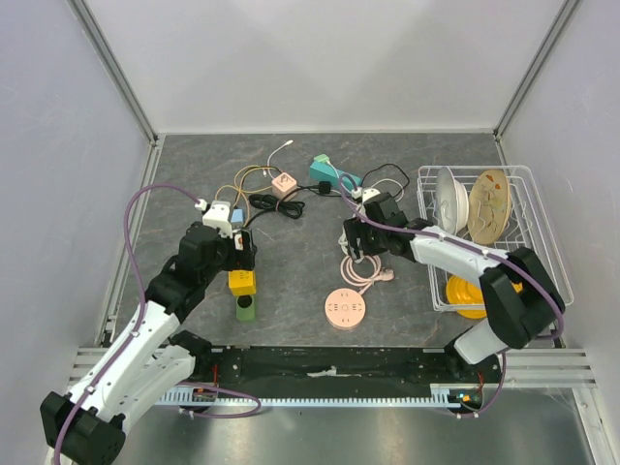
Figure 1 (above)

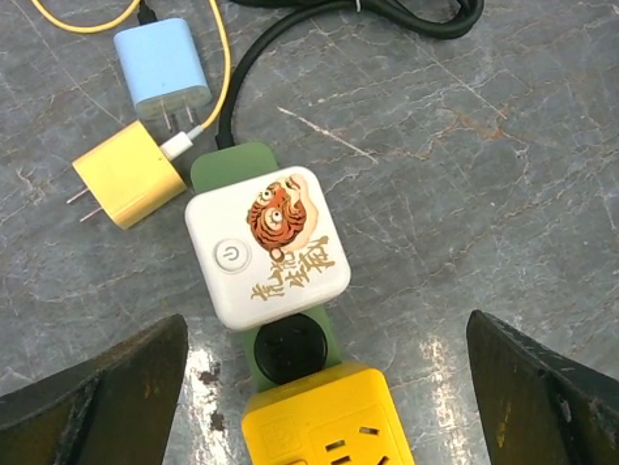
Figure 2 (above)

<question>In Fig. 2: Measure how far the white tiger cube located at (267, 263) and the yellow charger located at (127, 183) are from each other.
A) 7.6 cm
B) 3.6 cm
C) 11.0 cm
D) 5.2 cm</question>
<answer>C)</answer>
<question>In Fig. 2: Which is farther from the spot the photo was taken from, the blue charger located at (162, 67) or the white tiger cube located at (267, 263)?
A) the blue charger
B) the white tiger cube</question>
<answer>A)</answer>
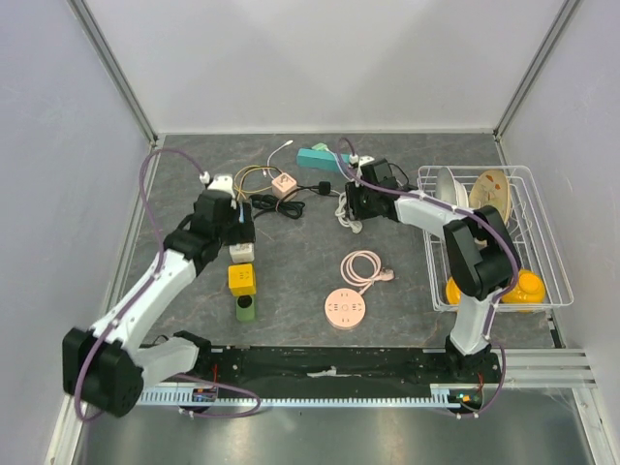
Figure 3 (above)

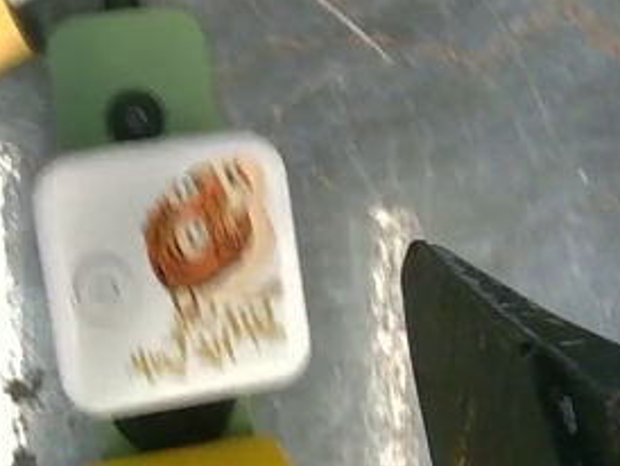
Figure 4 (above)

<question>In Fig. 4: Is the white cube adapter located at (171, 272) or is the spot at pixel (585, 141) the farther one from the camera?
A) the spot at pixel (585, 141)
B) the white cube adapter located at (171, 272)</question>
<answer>A)</answer>
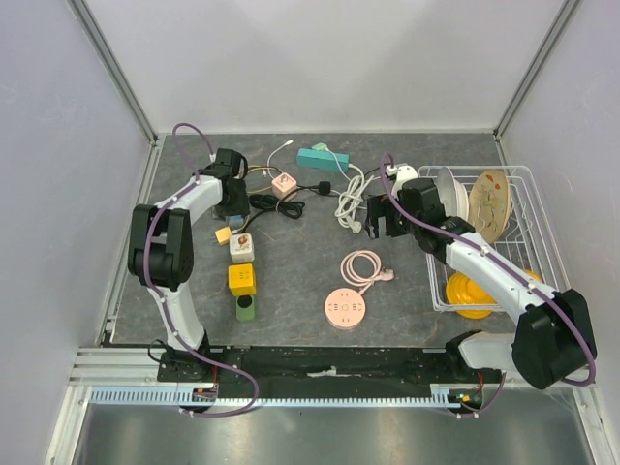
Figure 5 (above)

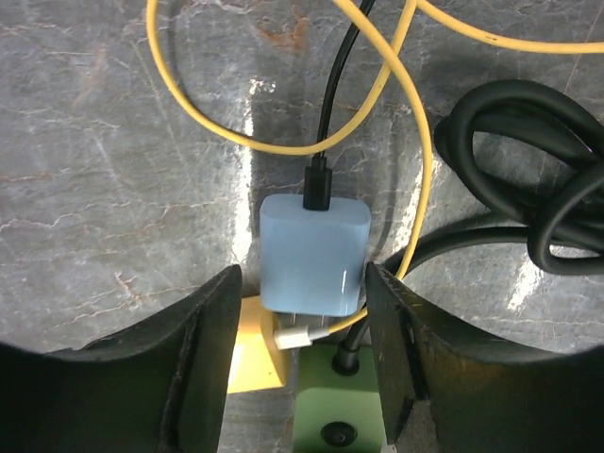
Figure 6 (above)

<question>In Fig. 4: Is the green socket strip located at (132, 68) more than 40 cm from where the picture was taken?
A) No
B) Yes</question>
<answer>A)</answer>
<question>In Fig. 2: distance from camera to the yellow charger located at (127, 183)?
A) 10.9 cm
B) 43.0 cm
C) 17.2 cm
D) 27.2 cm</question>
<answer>D)</answer>
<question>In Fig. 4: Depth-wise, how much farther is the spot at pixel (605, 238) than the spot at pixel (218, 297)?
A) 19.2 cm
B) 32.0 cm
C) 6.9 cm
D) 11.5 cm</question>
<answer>D)</answer>
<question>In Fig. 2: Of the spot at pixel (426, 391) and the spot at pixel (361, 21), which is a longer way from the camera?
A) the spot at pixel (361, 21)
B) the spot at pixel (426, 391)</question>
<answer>A)</answer>
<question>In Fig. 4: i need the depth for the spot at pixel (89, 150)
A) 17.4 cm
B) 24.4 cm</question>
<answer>B)</answer>
